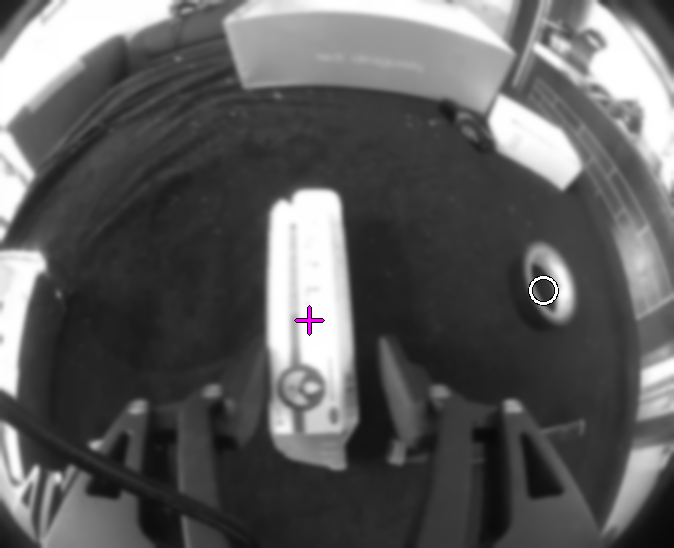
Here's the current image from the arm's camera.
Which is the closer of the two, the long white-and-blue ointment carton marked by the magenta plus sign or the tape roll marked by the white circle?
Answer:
The long white-and-blue ointment carton.
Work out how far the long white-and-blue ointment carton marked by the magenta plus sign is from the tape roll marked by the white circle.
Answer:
Roughly 0.162 metres.
